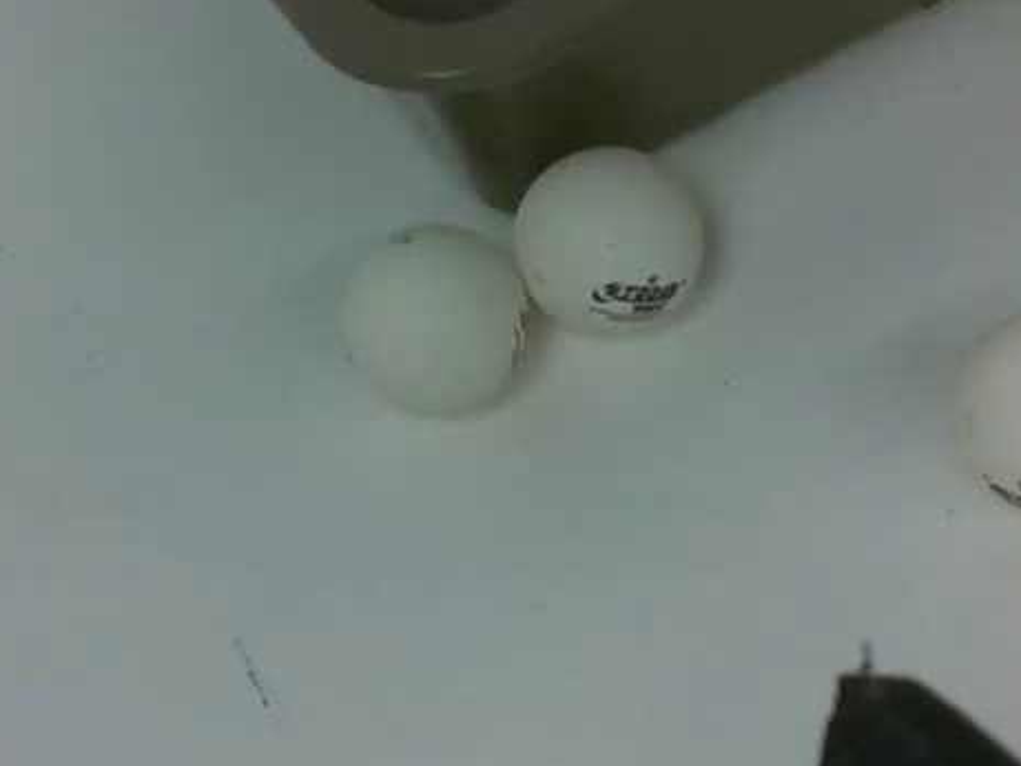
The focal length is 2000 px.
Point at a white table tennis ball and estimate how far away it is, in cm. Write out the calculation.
Position in the image: (605, 226)
Edge pixels: (514, 242), (705, 242)
Size in pixels = 705 − 514 = 191 px
Real size ≈ 3.9 cm
Distance = focal length × real size ÷ size in pixels = 2000 × 3.9 ÷ 191 = 40.8 cm
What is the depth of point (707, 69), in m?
0.420
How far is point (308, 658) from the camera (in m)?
0.398
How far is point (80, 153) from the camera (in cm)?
49.3
